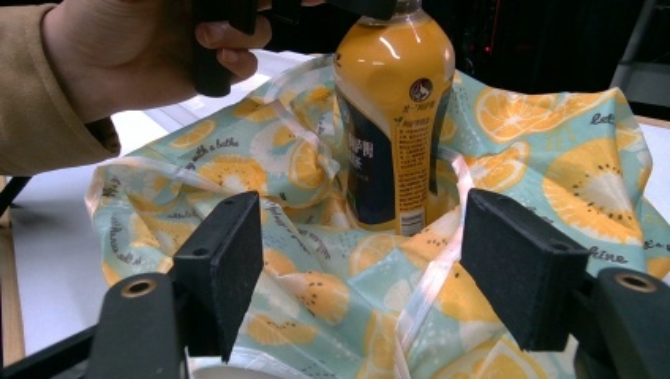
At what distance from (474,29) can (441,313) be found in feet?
6.858

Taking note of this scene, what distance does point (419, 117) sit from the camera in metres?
0.163

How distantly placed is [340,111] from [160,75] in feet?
0.388

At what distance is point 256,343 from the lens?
13.5cm

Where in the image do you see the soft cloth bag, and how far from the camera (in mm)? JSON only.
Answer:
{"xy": [552, 158], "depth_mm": 136}

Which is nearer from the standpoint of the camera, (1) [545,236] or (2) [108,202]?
(1) [545,236]

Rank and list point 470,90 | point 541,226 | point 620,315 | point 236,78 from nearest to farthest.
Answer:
point 620,315 < point 541,226 < point 470,90 < point 236,78

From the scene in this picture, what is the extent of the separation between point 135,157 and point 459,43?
77.60 inches

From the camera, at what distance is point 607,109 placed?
0.444 feet

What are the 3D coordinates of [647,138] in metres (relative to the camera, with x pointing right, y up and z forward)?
(0.294, 0.048, 0.321)

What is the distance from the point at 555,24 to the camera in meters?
1.473

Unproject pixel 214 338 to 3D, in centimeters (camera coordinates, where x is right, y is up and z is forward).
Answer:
(-2.4, -3.0, 6.8)

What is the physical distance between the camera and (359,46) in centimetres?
15.6

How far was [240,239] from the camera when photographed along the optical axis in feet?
0.264

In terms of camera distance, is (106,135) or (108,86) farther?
(106,135)

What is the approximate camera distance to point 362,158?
0.608ft

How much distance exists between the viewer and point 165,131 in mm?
436

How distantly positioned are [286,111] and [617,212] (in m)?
0.168
